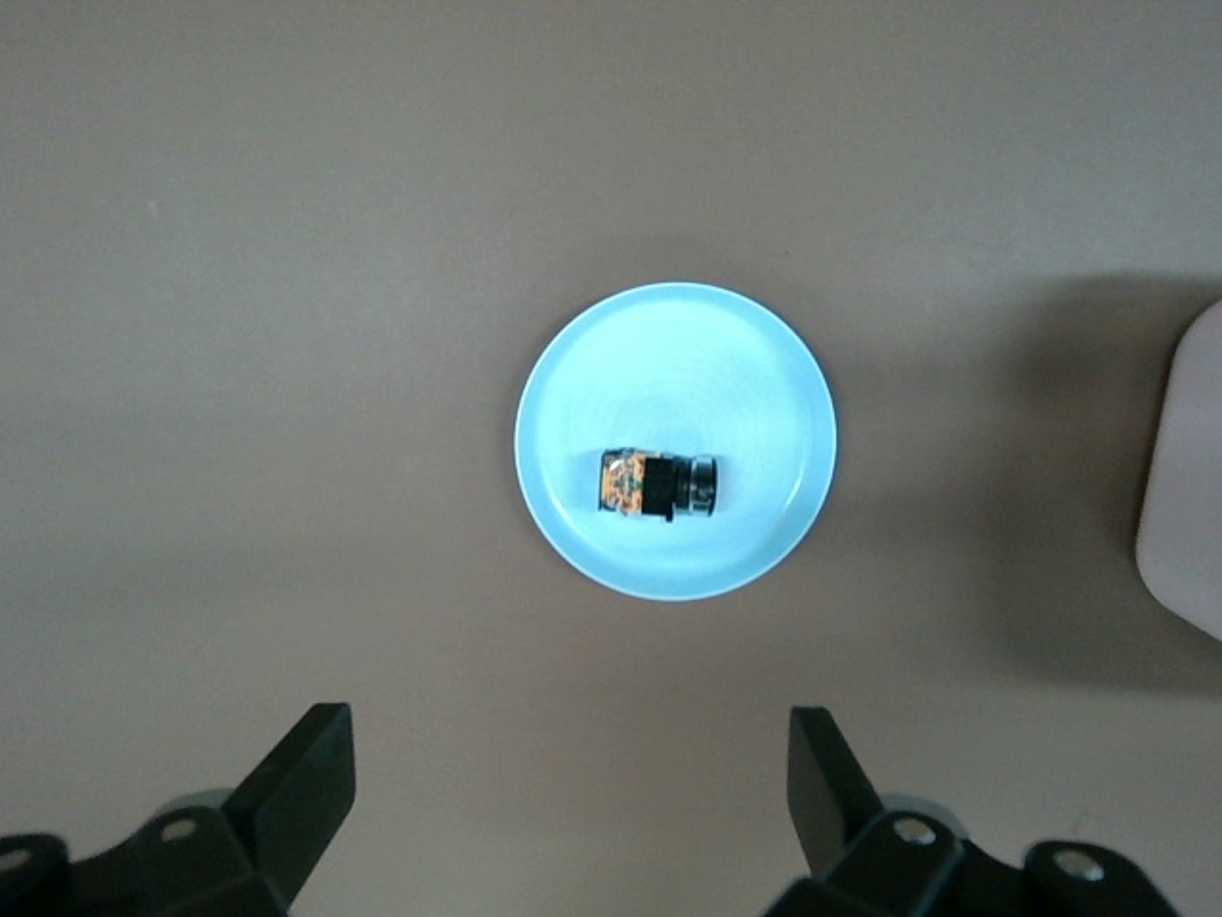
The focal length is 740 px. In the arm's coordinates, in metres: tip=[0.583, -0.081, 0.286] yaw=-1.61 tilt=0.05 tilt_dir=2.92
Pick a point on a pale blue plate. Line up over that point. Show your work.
Pale blue plate: at (669, 367)
Where the gripper would land: (603, 510)
Gap right in the picture ≈ 0.039 m
Gap up in the picture ≈ 0.081 m
Picture right, in the arm's axes = (cos(yaw), sin(yaw)) = (cos(-1.61), sin(-1.61)) = (-0.039, -0.999)
Picture up, in the arm's axes = (-sin(yaw), cos(yaw)) = (0.999, -0.039)
Move = gap right × picture right + gap up × picture up = 0.039 × (-0.039, -0.999) + 0.081 × (0.999, -0.039) = (0.079, -0.042) m
Target = tip + move = (0.583, -0.081) + (0.079, -0.042) = (0.662, -0.123) m
Length of the move = √(0.079² + (-0.042)²) = 0.089 m
Lined up to begin with (within 0.02 m)? 0.089 ≥ 0.02, so no
